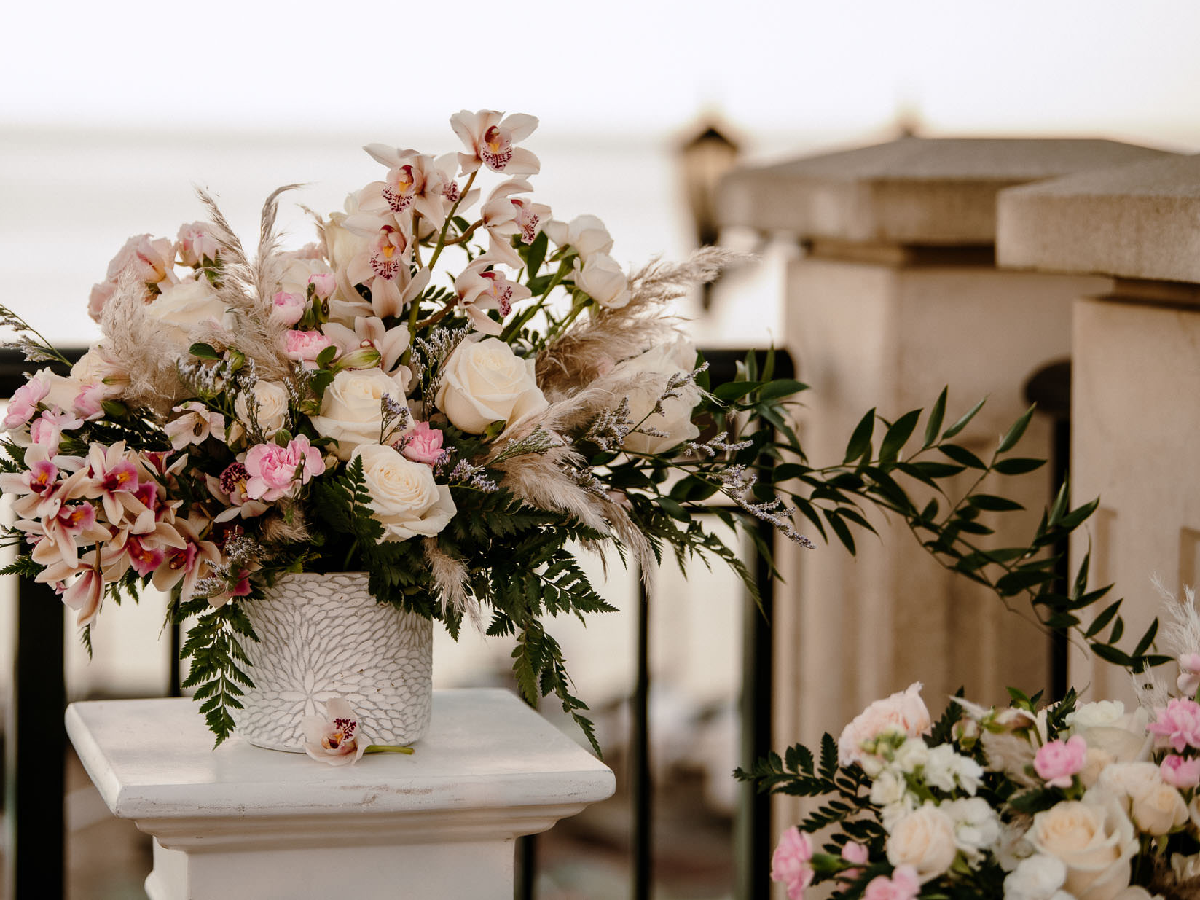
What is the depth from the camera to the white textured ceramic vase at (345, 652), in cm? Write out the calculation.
Edge pixels: (244, 649), (432, 649)
Real span parallel to the image plane ≈ 11.4 cm
Apparent span = 432 - 244 = 188 px
Focal length ≈ 3800 px
Distance = focal length · real span / apparent span = 3800 · 11.4 / 188 = 230.4 cm
